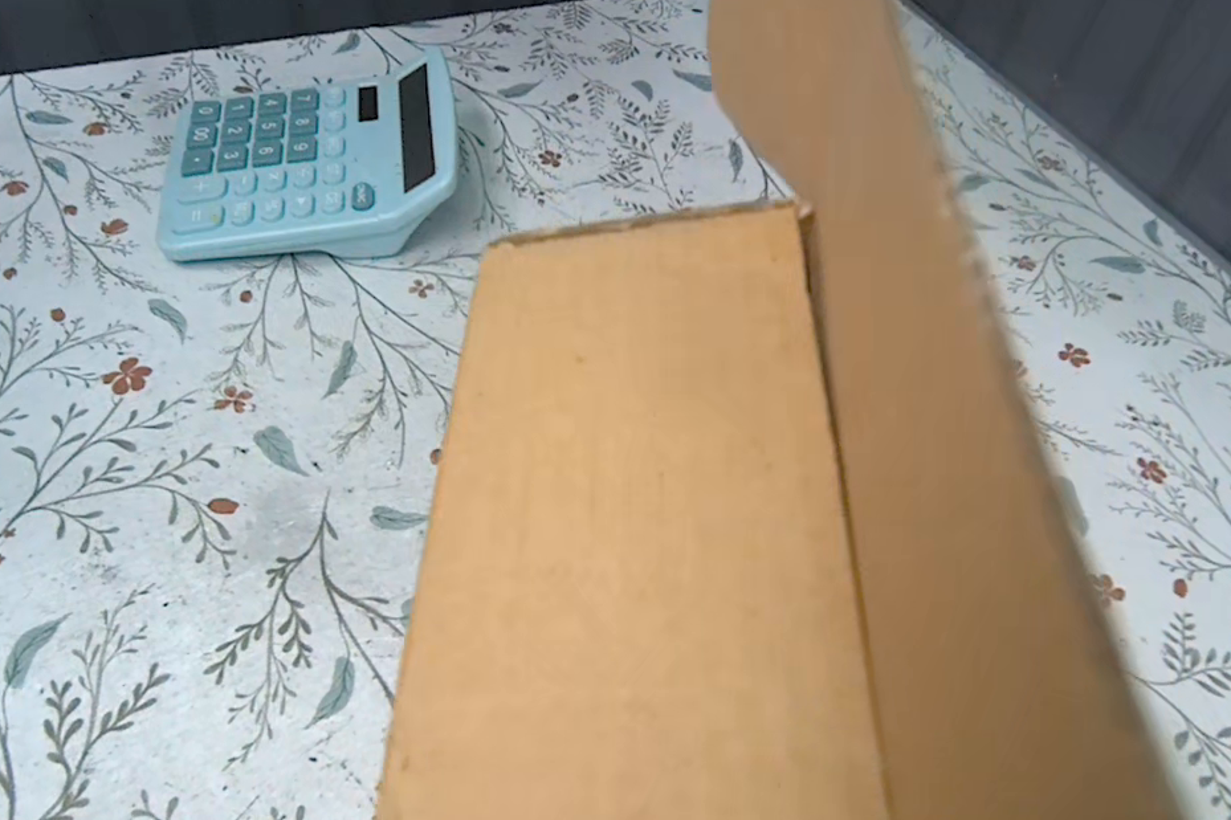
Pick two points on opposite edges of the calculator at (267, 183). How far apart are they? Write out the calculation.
Physical size ≈ 14.5 cm
Edge pixels: (159, 209), (454, 140)
Apparent size = sqrt((454 - 159)^2 + (209 - 140)^2) = 303 px
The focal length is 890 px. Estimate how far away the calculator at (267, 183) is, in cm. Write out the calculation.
Distance from the camera = focal length * physical size / apparent size = 890 * 14.5 / 303 = 42.6 cm
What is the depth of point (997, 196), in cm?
54.4
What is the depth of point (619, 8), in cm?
62.0
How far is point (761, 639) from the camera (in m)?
0.086
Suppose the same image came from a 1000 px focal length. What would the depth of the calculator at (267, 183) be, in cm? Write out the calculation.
Distance from the camera = focal length * physical size / apparent size = 1000 * 14.5 / 303 = 47.9 cm
